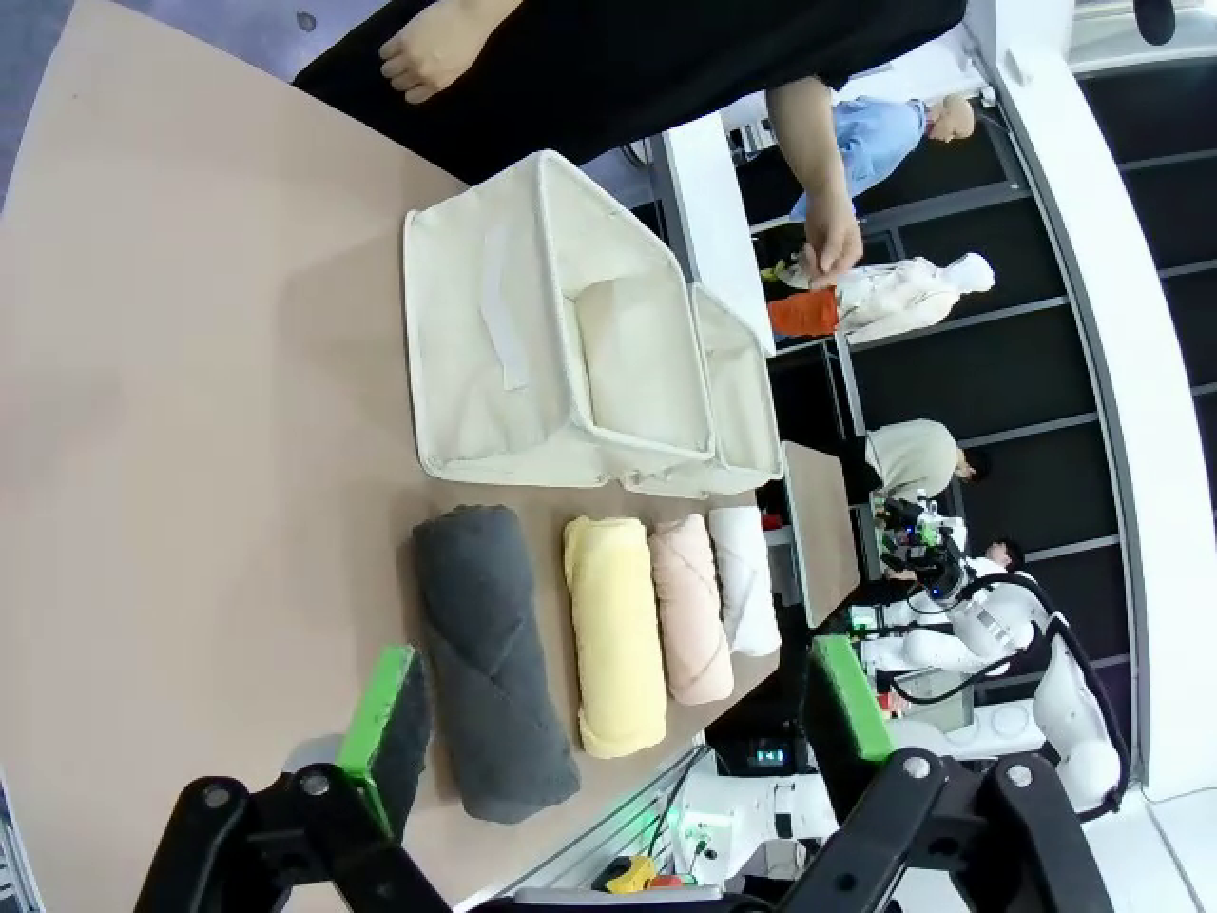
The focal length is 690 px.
- For a 6.9 inches opening, is the pale yellow towel roll @ 622,712 narrow enough?
Options: No | Yes
- Yes
- longest dimension the pale yellow towel roll @ 622,712
Options: 8 inches | 6 inches
- 8 inches
- How far off is the pale yellow towel roll @ 622,712 from whoever took this picture?
Options: 22 inches | 10 inches | 49 inches
- 22 inches
- Compute the depth of the dark grey towel @ 508,746 in camera coordinates.
Options: 34 inches | 8 inches | 73 inches | 16 inches
- 16 inches
- Could you work out the distance between the pale yellow towel roll @ 622,712 and the dark grey towel @ 508,746?
Options: 12 inches | 4 inches | 20 inches | 7 inches
- 7 inches
